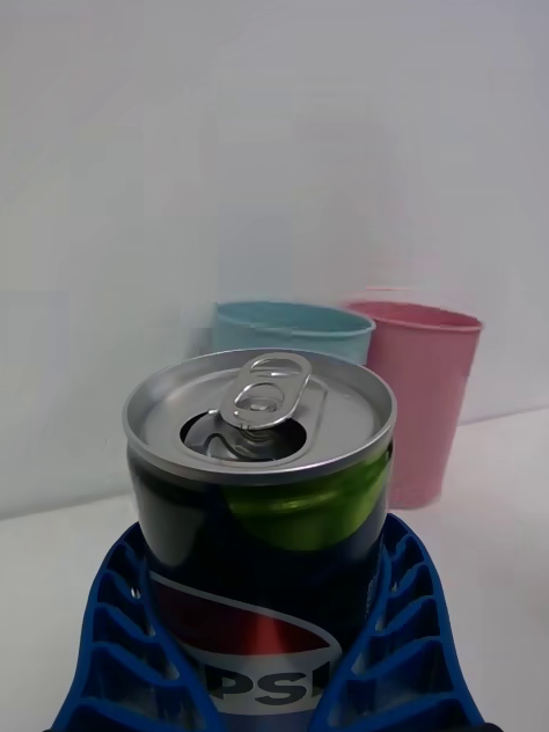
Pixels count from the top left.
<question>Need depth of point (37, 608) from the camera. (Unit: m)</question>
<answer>0.361 m, roughly.</answer>
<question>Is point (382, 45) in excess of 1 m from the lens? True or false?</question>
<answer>False</answer>
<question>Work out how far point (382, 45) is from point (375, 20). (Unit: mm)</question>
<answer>Approximately 25 mm.</answer>
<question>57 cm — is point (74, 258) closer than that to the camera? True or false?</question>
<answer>True</answer>
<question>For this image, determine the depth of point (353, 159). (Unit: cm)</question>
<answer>Point (353, 159) sits about 53.3 cm away.</answer>
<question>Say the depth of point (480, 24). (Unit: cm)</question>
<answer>Depth: 56.2 cm.</answer>
